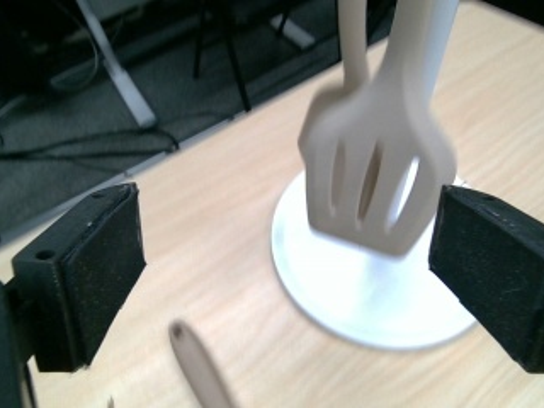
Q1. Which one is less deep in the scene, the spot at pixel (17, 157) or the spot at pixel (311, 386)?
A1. The spot at pixel (311, 386).

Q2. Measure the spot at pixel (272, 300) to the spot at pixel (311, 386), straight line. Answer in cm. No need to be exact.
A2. 8 centimetres.

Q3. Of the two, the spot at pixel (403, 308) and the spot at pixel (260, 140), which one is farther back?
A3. The spot at pixel (260, 140).

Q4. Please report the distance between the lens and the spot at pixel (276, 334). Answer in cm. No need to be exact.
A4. 32 centimetres.

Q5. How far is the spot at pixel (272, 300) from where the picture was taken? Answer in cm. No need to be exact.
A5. 34 centimetres.

